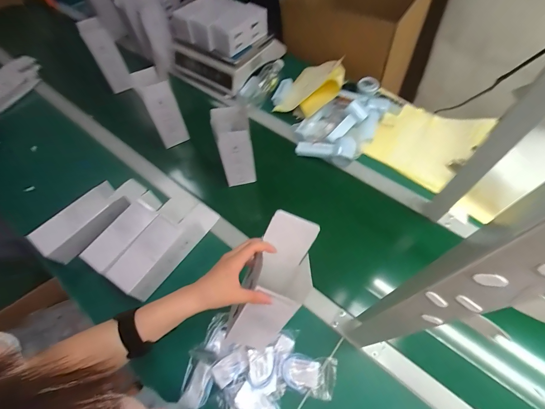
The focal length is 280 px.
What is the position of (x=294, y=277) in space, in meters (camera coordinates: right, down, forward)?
(0.035, 0.118, 0.448)

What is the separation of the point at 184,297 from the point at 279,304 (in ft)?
0.442

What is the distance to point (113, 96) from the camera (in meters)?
0.930

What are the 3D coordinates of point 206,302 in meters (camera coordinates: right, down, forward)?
(-0.091, 0.134, 0.381)

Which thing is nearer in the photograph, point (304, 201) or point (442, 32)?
point (304, 201)

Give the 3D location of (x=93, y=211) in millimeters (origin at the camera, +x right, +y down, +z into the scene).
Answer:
(-392, 16, 609)

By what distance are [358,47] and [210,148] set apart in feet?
2.548

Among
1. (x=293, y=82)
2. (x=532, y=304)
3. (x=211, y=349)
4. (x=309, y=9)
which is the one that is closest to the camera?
(x=532, y=304)

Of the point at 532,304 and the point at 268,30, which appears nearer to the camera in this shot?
the point at 532,304

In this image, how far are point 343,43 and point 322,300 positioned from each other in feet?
3.574

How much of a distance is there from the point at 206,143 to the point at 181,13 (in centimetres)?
40.4

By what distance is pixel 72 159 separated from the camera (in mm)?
823

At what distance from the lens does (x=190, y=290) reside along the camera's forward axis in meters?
0.389

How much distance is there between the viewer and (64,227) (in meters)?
0.594

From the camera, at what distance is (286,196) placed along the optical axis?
36.80 inches

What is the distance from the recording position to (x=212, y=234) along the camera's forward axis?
67.9 cm

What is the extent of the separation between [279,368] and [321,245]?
0.511 metres

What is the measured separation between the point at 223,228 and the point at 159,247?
16.3cm

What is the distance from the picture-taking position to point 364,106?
0.801 metres

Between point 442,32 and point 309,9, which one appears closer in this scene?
point 309,9

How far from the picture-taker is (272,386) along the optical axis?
48.7cm

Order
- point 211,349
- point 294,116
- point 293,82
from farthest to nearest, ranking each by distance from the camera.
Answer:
point 293,82
point 294,116
point 211,349

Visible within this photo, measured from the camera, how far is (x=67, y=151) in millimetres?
805
